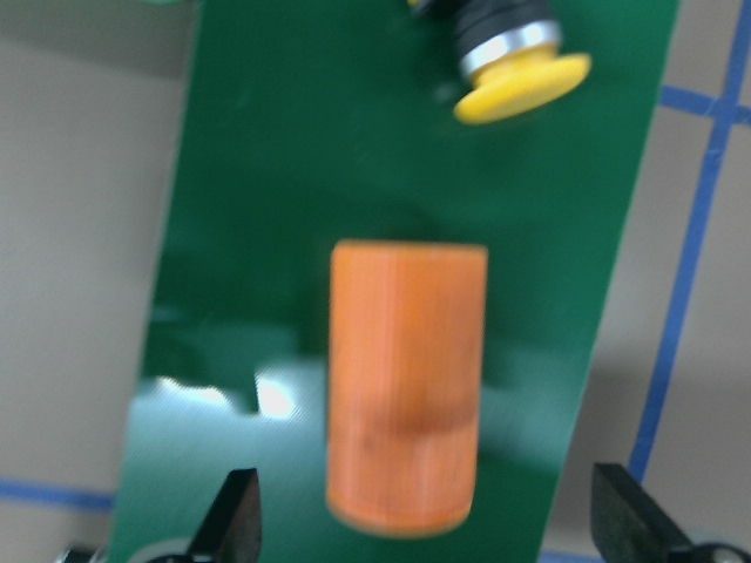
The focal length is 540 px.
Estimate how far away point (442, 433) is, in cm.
16.7
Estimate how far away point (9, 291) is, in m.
0.24
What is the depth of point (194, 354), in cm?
17.5
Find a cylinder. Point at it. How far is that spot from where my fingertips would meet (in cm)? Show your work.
Where the fingertips would meet: at (420, 478), depth ≈ 16.0 cm
Cylinder: at (407, 299), depth ≈ 16.1 cm
Ahead = object depth - fingertip depth = 16.1 - 16.0 = 0.1 cm
Right of the fingertips ≈ -0.4 cm
Down from the fingertips ≈ -5.3 cm
Distance = √(ahead² + right² + down²) = √(0.1² + (-0.4)² + (-5.3)²) = 5.3 cm
